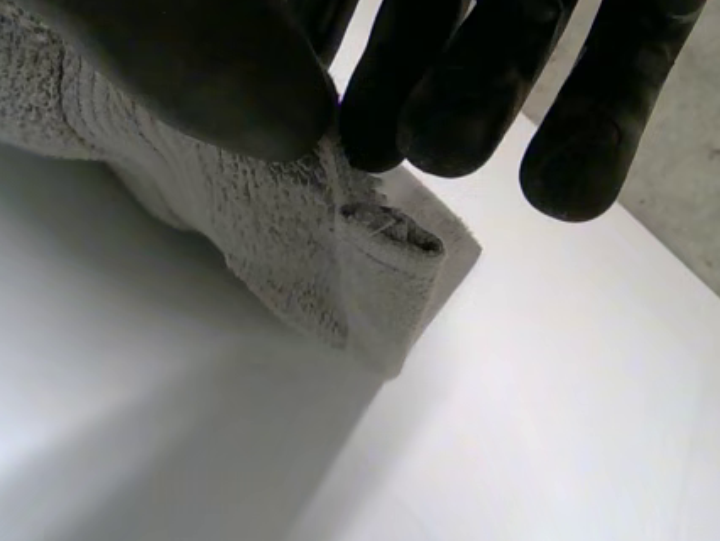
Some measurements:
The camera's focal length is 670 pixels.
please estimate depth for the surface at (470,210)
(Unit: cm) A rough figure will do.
52 cm

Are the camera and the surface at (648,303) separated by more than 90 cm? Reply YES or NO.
NO

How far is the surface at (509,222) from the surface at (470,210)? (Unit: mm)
45 mm

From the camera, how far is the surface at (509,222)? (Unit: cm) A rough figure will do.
54 cm

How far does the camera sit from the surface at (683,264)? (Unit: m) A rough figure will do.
0.71 m

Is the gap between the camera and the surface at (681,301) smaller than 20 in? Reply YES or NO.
NO

